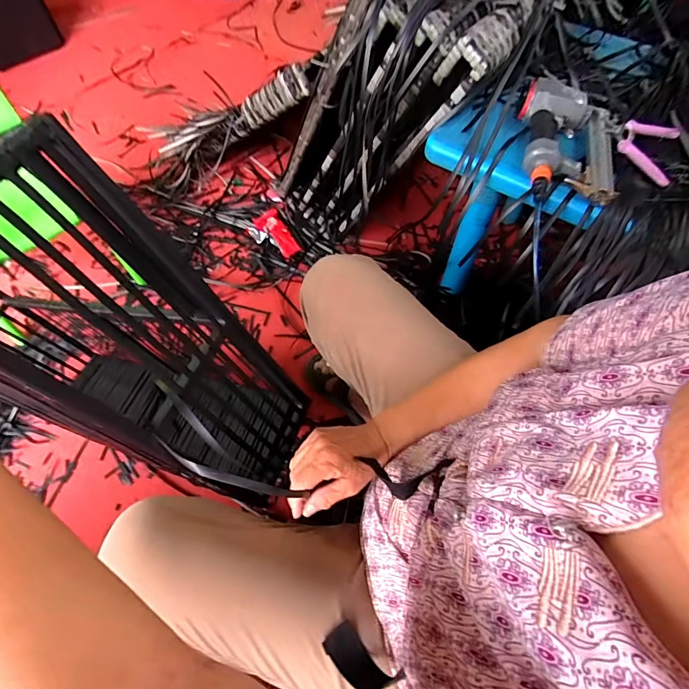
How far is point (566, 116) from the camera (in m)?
0.607
